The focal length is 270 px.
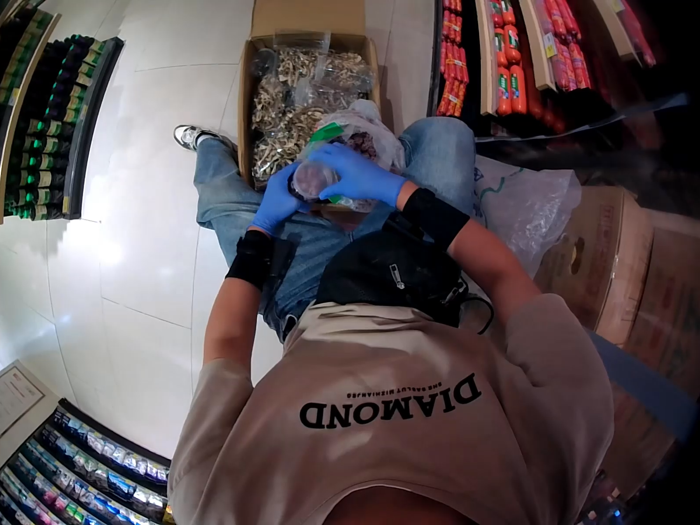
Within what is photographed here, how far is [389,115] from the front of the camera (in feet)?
3.137

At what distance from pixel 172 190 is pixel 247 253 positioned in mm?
744

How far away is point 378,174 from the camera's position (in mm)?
431

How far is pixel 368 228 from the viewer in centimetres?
51.0

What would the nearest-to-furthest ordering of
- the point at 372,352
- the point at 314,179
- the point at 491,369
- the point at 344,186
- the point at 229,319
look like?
the point at 491,369
the point at 372,352
the point at 229,319
the point at 344,186
the point at 314,179

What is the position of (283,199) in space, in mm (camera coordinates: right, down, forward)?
(-130, -126, 512)

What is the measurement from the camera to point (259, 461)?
187 mm

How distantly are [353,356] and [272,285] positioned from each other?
22.3cm

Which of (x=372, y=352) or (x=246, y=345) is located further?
(x=246, y=345)

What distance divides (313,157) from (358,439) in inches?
18.23

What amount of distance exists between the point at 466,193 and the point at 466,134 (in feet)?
0.458

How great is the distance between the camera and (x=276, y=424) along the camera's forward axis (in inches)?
9.01

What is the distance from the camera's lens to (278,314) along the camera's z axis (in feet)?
1.609

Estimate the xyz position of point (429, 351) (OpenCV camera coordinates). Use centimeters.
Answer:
(9.7, 10.5, 30.1)

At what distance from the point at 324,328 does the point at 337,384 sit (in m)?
0.107

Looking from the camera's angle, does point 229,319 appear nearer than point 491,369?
No

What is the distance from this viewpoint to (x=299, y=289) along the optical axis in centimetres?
48.5

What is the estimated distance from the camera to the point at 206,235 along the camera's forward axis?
994 mm

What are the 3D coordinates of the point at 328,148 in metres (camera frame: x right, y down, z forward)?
(-0.036, -0.211, 0.466)

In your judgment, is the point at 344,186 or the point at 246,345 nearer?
the point at 246,345

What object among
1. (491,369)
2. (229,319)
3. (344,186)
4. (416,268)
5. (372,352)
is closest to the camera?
(491,369)

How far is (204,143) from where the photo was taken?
74.7 cm

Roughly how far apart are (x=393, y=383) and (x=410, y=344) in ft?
0.224
